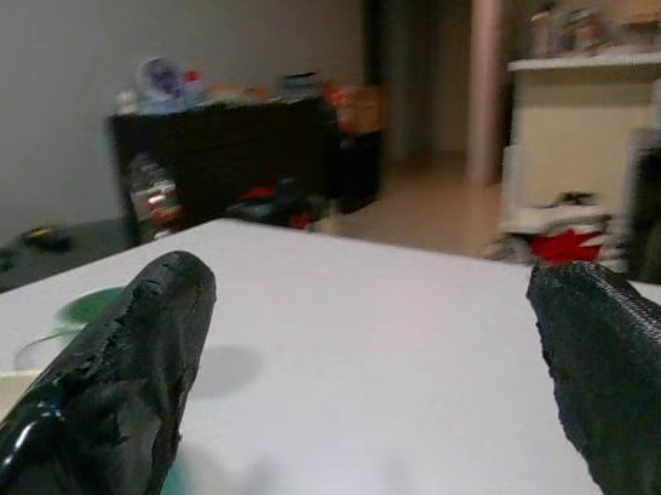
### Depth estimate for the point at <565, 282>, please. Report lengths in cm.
Looks like 8.4 centimetres.

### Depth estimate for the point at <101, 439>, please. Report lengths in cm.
Looks like 6.2 centimetres.

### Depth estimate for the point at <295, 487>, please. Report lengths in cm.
Looks like 31.4 centimetres.

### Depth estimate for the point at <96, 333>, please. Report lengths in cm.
Looks like 6.4 centimetres.

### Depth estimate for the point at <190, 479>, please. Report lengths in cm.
Looks like 32.3 centimetres.

